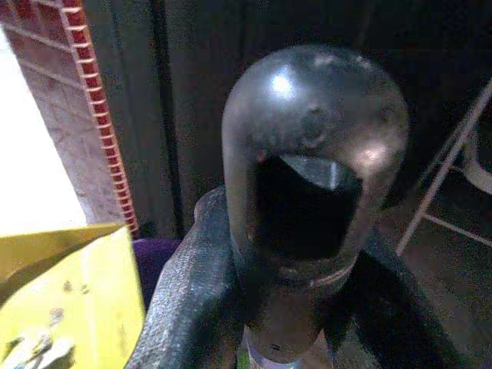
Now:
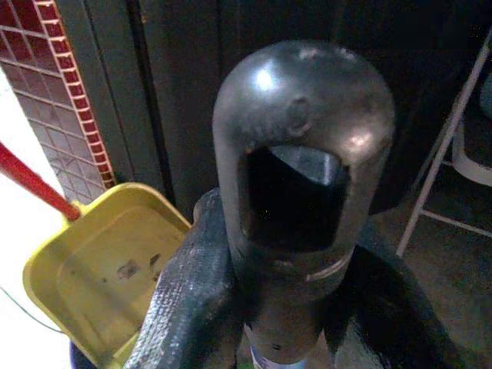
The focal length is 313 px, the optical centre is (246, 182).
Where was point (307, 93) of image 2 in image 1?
moved
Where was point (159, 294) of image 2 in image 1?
on the gripper
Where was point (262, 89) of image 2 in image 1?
moved
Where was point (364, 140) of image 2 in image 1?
moved
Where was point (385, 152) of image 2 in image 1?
on the gripper
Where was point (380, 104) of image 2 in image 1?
on the gripper
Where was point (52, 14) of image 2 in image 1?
out of view
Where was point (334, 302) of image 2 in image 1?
on the gripper
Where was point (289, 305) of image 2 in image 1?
on the gripper
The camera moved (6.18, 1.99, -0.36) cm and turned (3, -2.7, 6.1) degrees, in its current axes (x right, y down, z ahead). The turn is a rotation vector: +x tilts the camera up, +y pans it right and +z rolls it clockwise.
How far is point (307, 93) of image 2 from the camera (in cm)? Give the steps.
Same point in image 1: it moved, so can't triangulate
Depth by eye ≈ 5.8 cm
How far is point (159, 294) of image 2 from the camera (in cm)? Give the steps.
Same point in image 1: it moves with the camera, so can't triangulate
Depth by eye ≈ 6.0 cm
